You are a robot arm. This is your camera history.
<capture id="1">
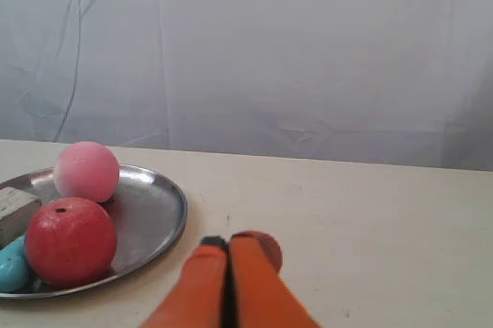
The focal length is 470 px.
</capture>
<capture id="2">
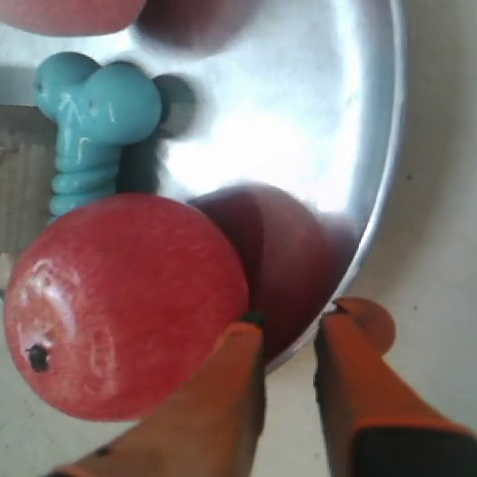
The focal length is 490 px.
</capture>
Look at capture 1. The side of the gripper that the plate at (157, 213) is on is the left.
